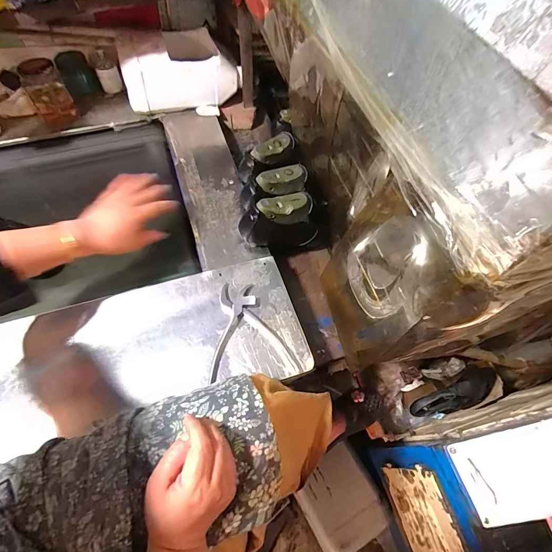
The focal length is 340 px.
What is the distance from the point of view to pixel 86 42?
0.797m

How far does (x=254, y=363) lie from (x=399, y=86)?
1.371 ft

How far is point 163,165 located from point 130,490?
2.216ft

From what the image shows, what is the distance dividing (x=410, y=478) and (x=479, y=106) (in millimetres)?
779

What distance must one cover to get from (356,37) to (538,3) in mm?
227

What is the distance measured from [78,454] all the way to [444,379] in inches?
33.82

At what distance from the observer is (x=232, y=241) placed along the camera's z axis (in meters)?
0.663

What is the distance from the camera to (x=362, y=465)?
1009 millimetres

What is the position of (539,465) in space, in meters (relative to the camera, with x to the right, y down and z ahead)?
(0.418, 0.301, 0.536)

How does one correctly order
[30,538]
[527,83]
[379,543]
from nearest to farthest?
[527,83] < [30,538] < [379,543]

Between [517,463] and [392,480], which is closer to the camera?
[517,463]

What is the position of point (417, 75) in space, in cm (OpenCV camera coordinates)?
(13.5, -19.3, 32.6)

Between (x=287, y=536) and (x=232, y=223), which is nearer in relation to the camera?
(x=232, y=223)

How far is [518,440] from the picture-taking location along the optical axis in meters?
0.558

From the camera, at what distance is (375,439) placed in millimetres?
1002

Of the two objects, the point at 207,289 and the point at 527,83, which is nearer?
the point at 527,83

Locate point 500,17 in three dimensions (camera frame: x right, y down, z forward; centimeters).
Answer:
(15.5, -17.9, 23.5)

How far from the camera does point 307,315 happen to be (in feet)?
2.225

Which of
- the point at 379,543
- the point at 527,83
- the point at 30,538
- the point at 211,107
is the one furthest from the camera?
the point at 379,543

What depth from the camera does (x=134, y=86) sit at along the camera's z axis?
31.97 inches

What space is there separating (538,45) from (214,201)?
0.573m

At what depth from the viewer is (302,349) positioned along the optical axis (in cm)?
54.8

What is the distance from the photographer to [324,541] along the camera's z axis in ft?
2.992
